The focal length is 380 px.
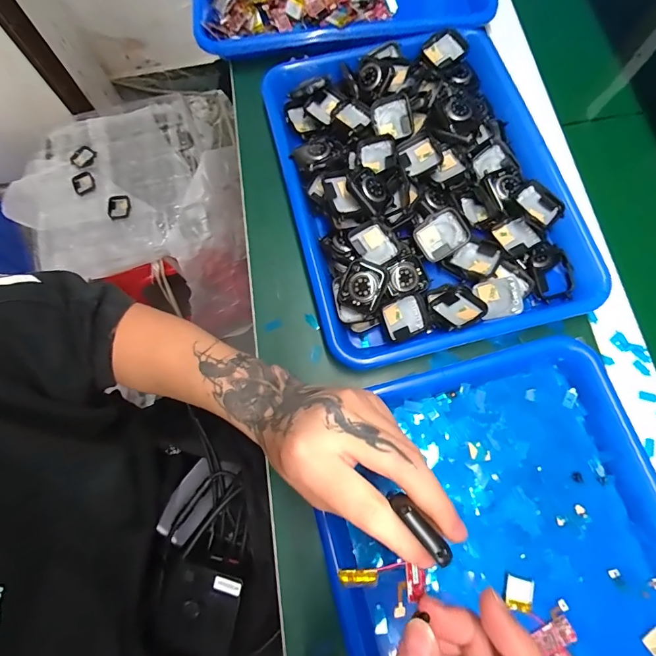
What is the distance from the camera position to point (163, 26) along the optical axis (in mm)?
1139

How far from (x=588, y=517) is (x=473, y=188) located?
0.293 meters

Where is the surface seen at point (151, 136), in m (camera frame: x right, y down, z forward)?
(-0.345, -0.375, 0.750)

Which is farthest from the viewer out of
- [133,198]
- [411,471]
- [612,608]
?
[133,198]

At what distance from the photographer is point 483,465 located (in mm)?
305

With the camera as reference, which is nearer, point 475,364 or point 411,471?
point 411,471

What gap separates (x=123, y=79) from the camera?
4.096 ft

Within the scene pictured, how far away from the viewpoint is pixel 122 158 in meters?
0.736

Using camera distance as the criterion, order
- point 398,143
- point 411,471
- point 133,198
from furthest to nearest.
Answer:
1. point 133,198
2. point 398,143
3. point 411,471

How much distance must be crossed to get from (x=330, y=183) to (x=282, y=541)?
30.5cm

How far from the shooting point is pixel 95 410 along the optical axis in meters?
0.339

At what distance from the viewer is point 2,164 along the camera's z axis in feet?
3.518

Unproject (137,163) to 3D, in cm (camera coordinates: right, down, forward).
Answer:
(-36.7, -31.6, 73.7)

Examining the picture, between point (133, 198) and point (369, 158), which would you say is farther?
point (133, 198)

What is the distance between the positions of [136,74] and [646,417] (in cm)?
157.3

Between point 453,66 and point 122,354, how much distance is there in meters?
0.427

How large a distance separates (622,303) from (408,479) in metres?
0.301

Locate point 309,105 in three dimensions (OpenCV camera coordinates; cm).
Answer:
(-1.9, -22.5, 38.6)

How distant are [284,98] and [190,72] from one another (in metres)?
1.121

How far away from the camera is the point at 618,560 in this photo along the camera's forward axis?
288mm

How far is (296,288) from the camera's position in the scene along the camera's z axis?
1.173ft

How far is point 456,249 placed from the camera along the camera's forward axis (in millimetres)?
338
